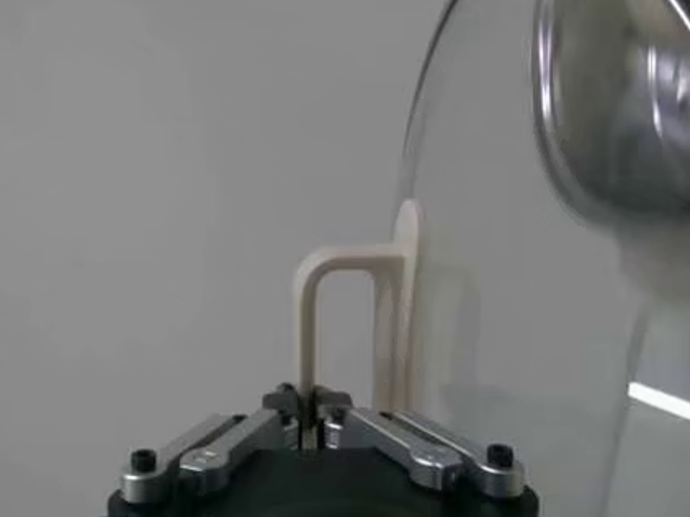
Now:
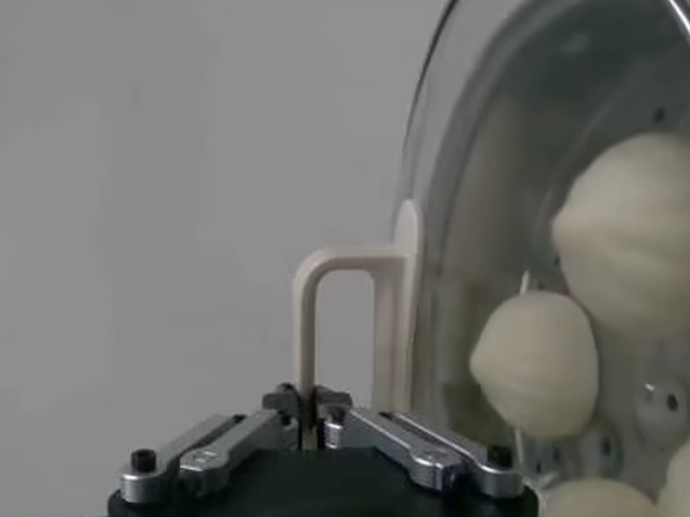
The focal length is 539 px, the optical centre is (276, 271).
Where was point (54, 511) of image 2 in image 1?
[132, 281]
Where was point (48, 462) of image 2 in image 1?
[128, 229]
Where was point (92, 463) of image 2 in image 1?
[171, 231]
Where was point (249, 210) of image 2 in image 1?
out of view
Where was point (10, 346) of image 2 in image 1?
[96, 105]
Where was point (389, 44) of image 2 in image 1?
out of view
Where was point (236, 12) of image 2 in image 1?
out of view
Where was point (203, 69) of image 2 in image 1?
out of view
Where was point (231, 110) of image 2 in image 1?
out of view
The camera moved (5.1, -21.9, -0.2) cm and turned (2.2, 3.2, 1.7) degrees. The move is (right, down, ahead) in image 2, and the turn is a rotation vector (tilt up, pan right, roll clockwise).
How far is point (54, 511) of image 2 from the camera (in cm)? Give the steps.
Same point in image 1: (132, 281)
Lens distortion: small
Without the rotation = (132, 281) rotated by (-2.2, -3.2, -1.7) degrees = (100, 307)
Disparity in y = 307 − 511 = -204 px
Pixels from centre = 307 − 271 = 36 px
Depth = (focal length × move down − pixels from centre × move ahead) ÷ disparity = (539 × (-21.9) − 36 × (-0.2)) ÷ (-204) = (-11804.1 − (-7.2)) ÷ (-204) = -11796.9 ÷ (-204) = 57.8 cm
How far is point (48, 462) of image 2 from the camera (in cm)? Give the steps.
Same point in image 1: (128, 229)
Lens distortion: small
Without the rotation = (128, 229) rotated by (-2.2, -3.2, -1.7) degrees = (95, 254)
Disparity in y = 254 − 462 = -208 px
Pixels from centre = 254 − 271 = -17 px
Depth = (focal length × move down − pixels from centre × move ahead) ÷ disparity = (539 × (-21.9) − (-17) × (-0.2)) ÷ (-208) = (-11804.1 − 3.4) ÷ (-208) = -11807.5 ÷ (-208) = 56.8 cm
